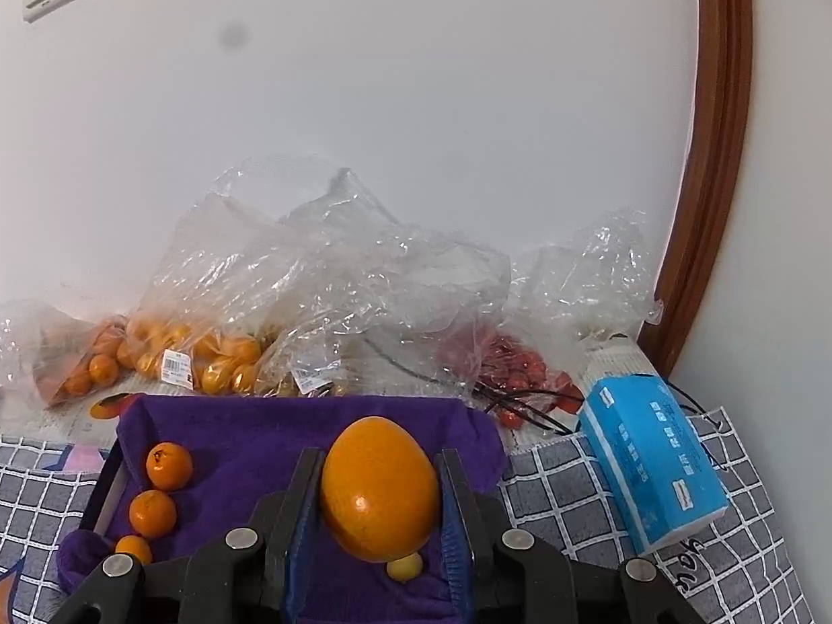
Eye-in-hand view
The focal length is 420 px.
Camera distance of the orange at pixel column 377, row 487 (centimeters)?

9.7 centimeters

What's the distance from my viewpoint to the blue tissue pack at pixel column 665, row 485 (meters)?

0.252 meters

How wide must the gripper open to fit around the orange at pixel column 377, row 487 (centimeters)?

3.1 centimeters

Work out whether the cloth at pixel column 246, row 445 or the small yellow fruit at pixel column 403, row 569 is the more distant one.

the cloth

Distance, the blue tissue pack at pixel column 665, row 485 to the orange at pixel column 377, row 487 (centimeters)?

27.6 centimeters

